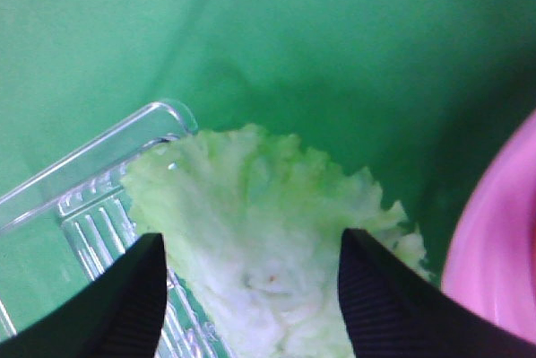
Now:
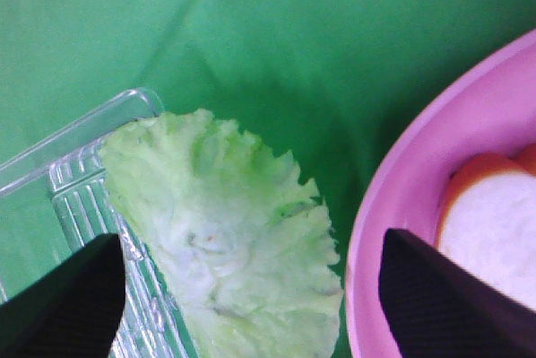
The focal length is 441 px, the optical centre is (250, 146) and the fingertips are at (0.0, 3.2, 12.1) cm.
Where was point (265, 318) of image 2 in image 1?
out of view
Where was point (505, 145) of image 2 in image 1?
out of view
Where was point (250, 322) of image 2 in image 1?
out of view
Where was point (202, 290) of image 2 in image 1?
[266, 339]
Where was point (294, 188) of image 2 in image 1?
[375, 213]
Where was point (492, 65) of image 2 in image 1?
out of view
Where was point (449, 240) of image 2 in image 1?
out of view
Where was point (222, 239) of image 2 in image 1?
[287, 279]
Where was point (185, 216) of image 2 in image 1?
[238, 253]
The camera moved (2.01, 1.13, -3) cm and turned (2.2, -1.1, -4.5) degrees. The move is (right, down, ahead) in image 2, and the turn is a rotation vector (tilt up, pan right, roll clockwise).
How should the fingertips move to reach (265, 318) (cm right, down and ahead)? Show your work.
In image 1: out of view, so can't triangulate
Depth ≈ 15.5 cm
Right of the camera = (x - centre x) · depth / focal length = (265 - 250) · 15.5 / 441 = 0.5 cm
Down from the camera = (y - centre y) · depth / focal length = (318 - 146) · 15.5 / 441 = 6.0 cm
From the fingertips = (right, down, depth) - fingertips = (0.5, 6.0, 15.5) - (0.0, 3.2, 12.1) = (0.5, 2.8, 3.4) cm
Between the fingers? no
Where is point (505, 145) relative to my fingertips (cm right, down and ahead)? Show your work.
In image 1: out of view, so can't triangulate
Depth ≈ 15.1 cm
Right of the camera = (x - centre x) · depth / focal length = (505 - 250) · 15.1 / 441 = 8.7 cm
Down from the camera = (y - centre y) · depth / focal length = (145 - 146) · 15.1 / 441 = 0.0 cm
From the fingertips = (right, down, depth) - fingertips = (8.7, 0.0, 15.1) - (0.0, 3.2, 12.1) = (8.7, -3.2, 3.0) cm
Between the fingers? no
